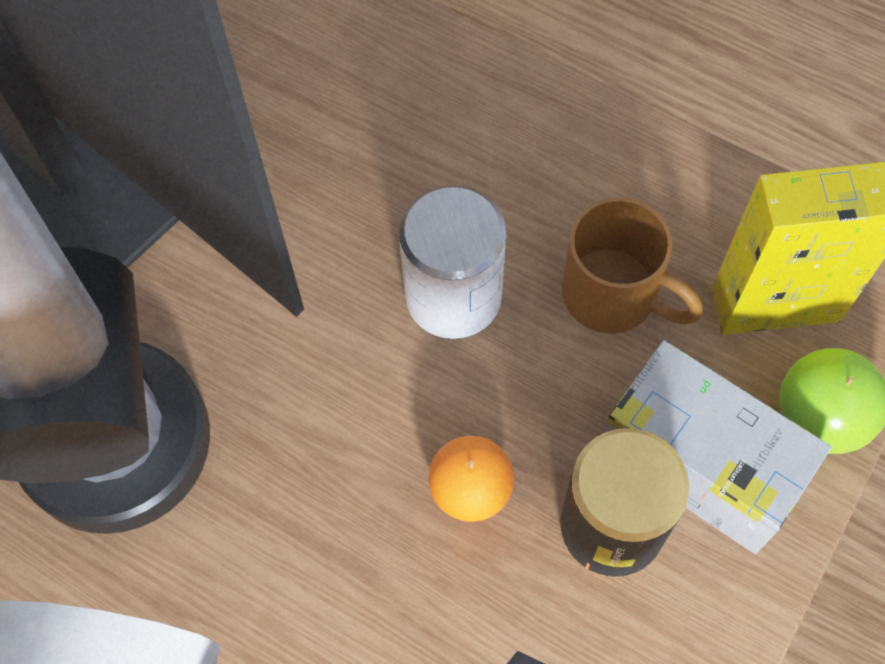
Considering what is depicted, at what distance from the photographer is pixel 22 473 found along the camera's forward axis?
765mm

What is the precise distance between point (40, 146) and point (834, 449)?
0.617 m

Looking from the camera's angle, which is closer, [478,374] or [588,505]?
[588,505]

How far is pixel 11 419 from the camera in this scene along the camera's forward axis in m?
0.701

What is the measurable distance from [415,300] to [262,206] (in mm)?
214

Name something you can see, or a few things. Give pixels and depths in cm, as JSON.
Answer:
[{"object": "can", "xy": [453, 260], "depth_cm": 83.7}]

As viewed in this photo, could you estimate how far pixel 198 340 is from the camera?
0.936 metres

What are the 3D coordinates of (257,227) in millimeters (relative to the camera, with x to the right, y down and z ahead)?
(-113, -63, 746)

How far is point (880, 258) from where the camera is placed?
2.735 ft

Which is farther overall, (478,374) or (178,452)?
(478,374)

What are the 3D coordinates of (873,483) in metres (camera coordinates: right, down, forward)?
(0.579, 0.204, 1.650)

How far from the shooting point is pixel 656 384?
83.7 cm

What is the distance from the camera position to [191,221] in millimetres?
856

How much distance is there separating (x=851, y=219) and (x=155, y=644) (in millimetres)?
498

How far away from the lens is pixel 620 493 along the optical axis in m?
0.770

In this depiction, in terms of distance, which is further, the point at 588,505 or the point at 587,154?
the point at 587,154

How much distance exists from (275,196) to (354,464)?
0.235 meters

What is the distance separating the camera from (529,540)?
0.870 metres
